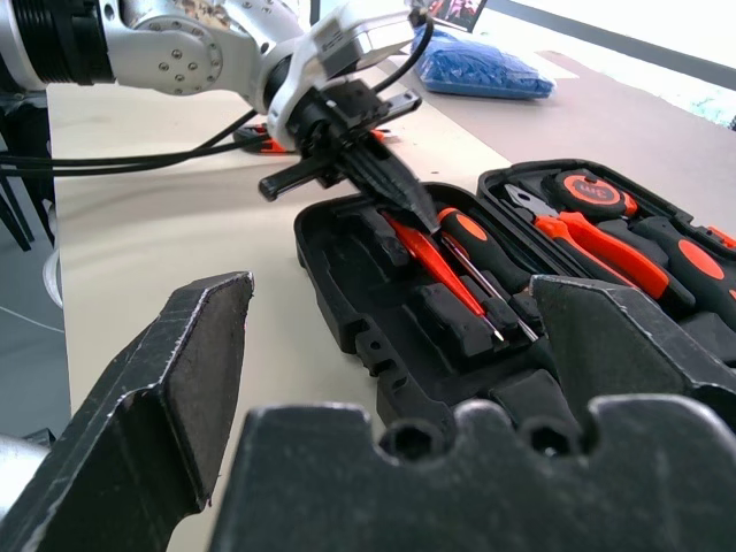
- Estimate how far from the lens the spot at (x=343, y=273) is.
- approx. 27.5cm
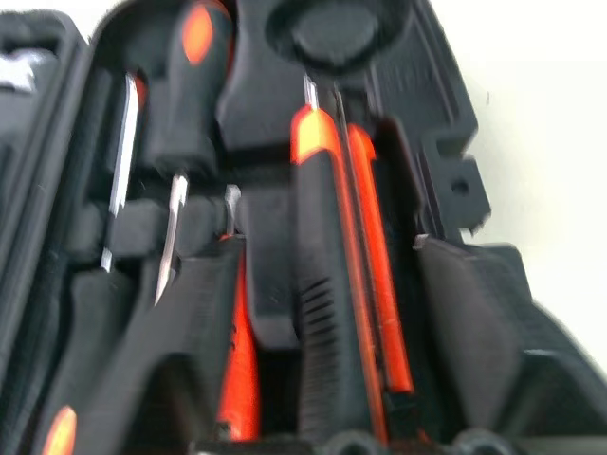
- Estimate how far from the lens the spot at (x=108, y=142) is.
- approx. 14.4cm
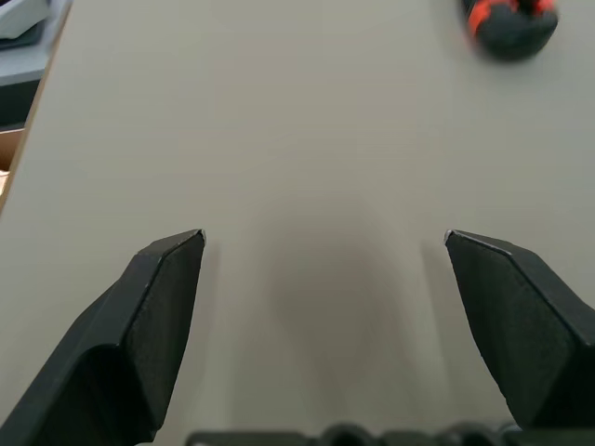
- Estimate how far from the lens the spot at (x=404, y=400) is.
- approx. 9.5cm
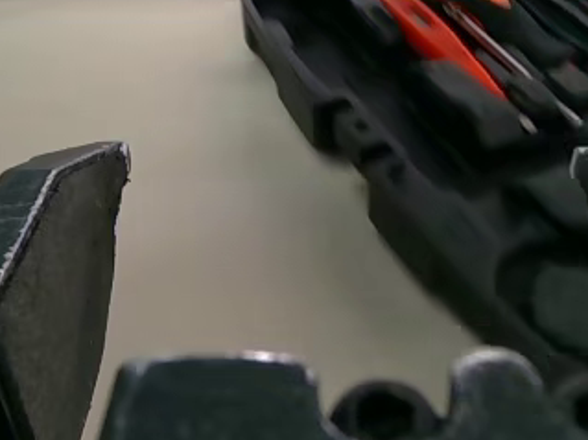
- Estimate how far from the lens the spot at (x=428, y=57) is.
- approx. 30.2cm
